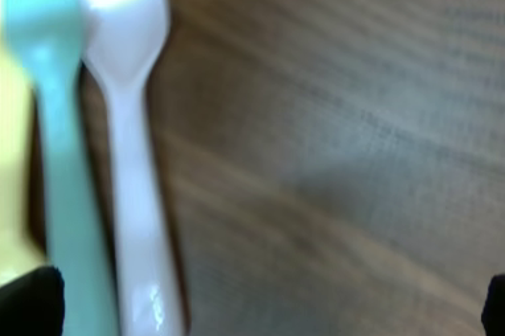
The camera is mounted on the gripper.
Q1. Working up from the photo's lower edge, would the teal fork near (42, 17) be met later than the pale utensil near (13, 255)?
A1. Yes

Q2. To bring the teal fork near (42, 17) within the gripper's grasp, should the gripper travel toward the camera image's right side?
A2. No

